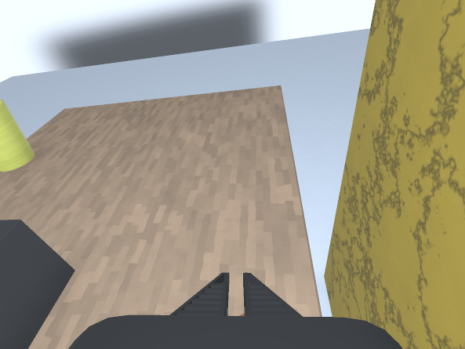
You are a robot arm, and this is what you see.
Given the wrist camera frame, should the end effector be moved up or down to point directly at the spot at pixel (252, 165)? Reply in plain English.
In the wrist camera image, pointing straight at the spot at pixel (252, 165) requires the gripper to move up.
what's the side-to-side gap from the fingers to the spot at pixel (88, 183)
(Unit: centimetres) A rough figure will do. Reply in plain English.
The side-to-side move that centers the gripper on the spot at pixel (88, 183) is 22 centimeters to the left.
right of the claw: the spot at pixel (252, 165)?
yep
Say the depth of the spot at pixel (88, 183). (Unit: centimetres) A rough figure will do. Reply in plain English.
The camera sees the spot at pixel (88, 183) at a depth of 37 centimeters.
